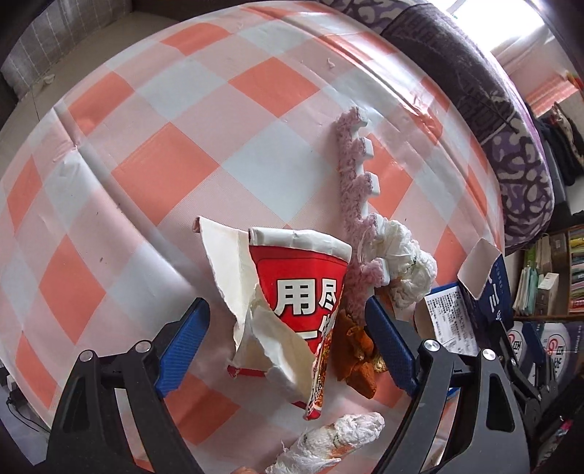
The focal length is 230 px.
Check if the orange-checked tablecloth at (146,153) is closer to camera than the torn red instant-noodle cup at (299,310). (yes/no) no
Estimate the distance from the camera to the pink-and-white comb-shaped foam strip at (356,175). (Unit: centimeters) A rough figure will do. 14 centimetres
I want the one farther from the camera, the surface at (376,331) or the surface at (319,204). the surface at (319,204)
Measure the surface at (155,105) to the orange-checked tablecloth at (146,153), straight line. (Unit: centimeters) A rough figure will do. 4 centimetres
